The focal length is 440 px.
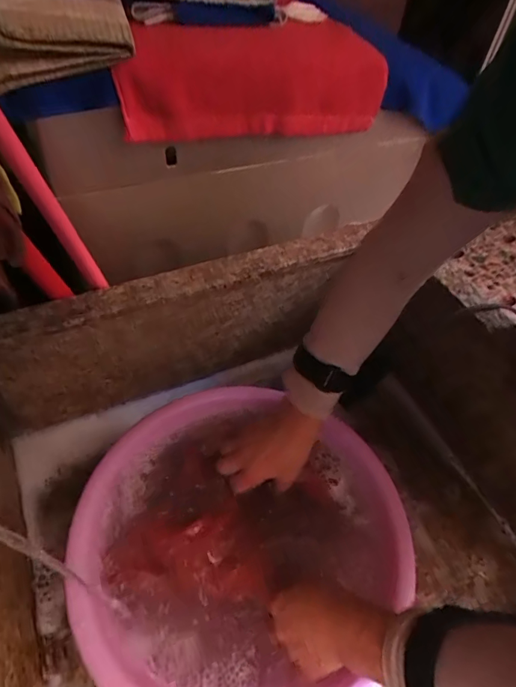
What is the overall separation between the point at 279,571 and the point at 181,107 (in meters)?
0.480

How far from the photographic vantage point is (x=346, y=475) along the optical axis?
51.7cm

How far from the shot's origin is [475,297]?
0.526 meters

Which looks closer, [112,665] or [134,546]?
[112,665]

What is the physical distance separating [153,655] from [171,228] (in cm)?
46.6

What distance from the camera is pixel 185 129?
1.526ft

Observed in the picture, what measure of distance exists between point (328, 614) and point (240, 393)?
0.261m

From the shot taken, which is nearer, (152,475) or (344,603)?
(344,603)

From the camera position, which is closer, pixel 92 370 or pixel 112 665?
pixel 112 665

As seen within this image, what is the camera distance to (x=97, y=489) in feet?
1.556

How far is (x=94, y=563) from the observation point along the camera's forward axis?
0.436 meters

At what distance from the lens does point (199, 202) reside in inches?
21.86

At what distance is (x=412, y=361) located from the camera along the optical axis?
26.18 inches

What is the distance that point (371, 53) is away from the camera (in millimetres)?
548

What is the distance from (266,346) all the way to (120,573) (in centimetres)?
36.5

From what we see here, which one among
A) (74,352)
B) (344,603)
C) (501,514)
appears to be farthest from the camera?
(501,514)

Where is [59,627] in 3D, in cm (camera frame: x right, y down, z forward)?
(-21.1, 30.2, 46.6)

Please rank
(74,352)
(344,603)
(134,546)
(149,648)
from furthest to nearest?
1. (74,352)
2. (134,546)
3. (149,648)
4. (344,603)

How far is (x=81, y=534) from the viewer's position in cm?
44.9

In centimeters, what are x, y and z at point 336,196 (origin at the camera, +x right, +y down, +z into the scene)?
(11.5, -21.6, 64.2)

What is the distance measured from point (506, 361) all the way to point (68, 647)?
56.6 centimetres

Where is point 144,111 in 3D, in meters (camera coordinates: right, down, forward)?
(-0.110, -0.225, 0.425)

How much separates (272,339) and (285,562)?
0.325 m
